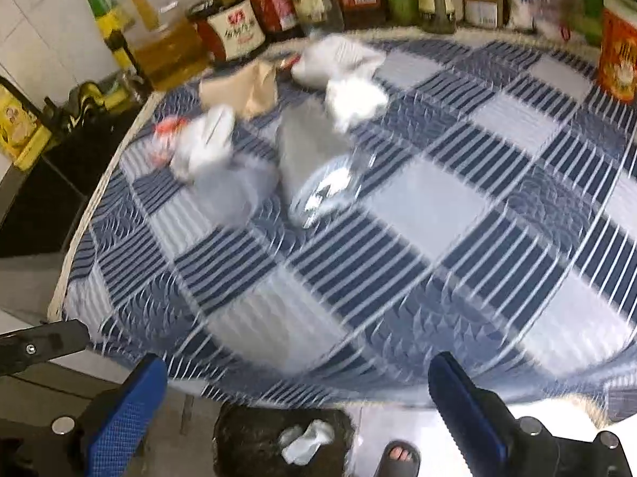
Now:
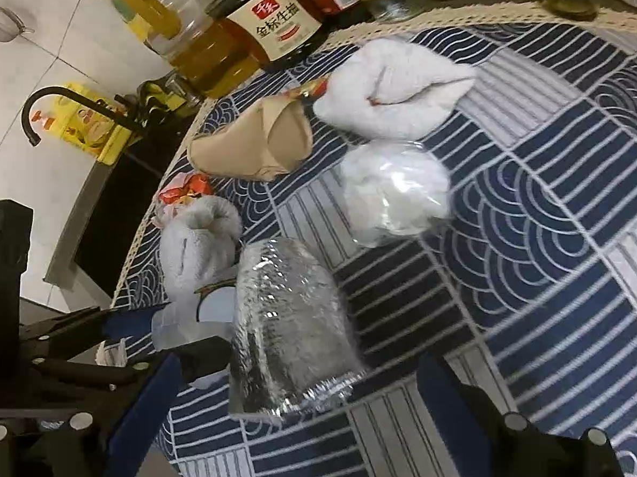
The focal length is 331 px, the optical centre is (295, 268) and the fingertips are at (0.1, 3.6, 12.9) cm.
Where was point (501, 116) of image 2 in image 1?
[401, 76]
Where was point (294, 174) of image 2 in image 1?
[268, 116]
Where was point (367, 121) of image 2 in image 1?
[332, 74]
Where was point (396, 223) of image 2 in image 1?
[362, 110]
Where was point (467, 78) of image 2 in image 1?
[381, 58]
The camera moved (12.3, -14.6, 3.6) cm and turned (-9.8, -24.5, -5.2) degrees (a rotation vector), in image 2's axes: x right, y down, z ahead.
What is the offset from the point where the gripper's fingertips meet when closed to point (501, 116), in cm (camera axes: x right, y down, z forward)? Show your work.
Match in image 1: (401, 76)
Lens distortion: too large to triangulate
Depth by eye ≈ 15.2 cm
Right of the camera ≈ 12.2 cm
Down from the camera ≈ -9.0 cm
From the fingertips = (right, down, depth) - fingertips = (12.2, -9.0, 15.2) - (0.1, 3.6, 12.9) = (12.1, -12.6, 2.3) cm
Between the fingers? no
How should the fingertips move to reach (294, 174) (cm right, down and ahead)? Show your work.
Match in image 1: (268, 116)
Lens distortion: small
With the camera's turn undone = (268, 116) rotated by (9.8, 24.5, 5.2) degrees = (440, 30)
Parallax in x = 440 - 294 = 146 px
Pixels from centre = 440 - 295 = 145 px
Depth = (focal length · move right - pixels from centre · move ahead) / parallax = (331 · 12.3 - 145 · 3.6) / 146 = (4071.3 - 522) / 146 = 3549.3 / 146 = 24.3 cm
Right of the camera ≈ 0.0 cm
Down from the camera ≈ -7.1 cm
From the fingertips = (right, down, depth) - fingertips = (0.0, -7.1, 24.3) - (0.1, 3.6, 12.9) = (-0.1, -10.7, 11.4) cm
Between the fingers? no
